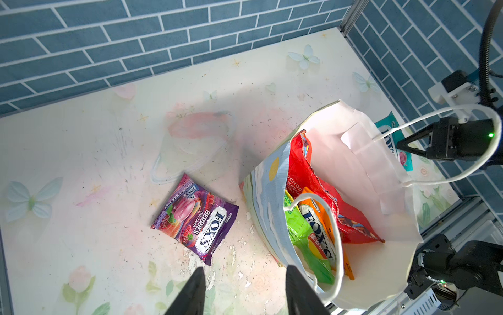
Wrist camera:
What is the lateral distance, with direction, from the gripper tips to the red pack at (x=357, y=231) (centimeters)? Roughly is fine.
I'd say 17 cm to the right.
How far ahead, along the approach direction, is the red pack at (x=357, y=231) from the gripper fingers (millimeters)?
Approximately 133 mm.
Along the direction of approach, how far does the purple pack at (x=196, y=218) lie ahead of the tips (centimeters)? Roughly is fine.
Roughly 25 cm ahead of the tips.
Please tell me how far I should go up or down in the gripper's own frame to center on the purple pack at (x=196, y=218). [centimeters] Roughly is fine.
It's 17 cm down in the gripper's frame.
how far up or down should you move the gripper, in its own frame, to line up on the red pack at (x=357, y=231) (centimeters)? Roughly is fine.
Move the gripper 10 cm down.
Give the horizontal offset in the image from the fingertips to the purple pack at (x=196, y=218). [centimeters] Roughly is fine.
Maybe 10 cm to the left.
